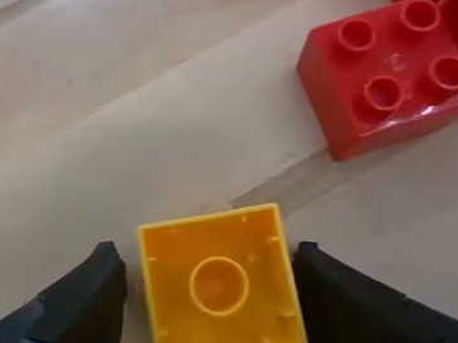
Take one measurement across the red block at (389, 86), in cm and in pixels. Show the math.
Real size ≈ 3.3 cm
Edges: (365, 12), (407, 138)
Size in pixels = sqrt((407 - 365)^2 + (138 - 12)^2) = 133 px
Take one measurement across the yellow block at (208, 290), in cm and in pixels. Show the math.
Real size ≈ 3.1 cm
Edges: (147, 300), (293, 277)
Size in pixels = sqrt((293 - 147)^2 + (300 - 277)^2) = 148 px
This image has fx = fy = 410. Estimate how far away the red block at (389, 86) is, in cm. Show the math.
Distance from the camera = focal length * real size / size in pixels = 410 * 3.3 / 133 = 10.2 cm
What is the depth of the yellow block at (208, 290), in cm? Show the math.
Distance from the camera = focal length * real size / size in pixels = 410 * 3.1 / 148 = 8.6 cm
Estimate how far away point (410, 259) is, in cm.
10.7
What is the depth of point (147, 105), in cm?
12.3
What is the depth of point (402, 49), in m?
0.10
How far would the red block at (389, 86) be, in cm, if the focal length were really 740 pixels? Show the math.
Distance from the camera = focal length * real size / size in pixels = 740 * 3.3 / 133 = 18.4 cm
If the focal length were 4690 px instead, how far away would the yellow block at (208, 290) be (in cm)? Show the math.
Distance from the camera = focal length * real size / size in pixels = 4690 * 3.1 / 148 = 98.2 cm
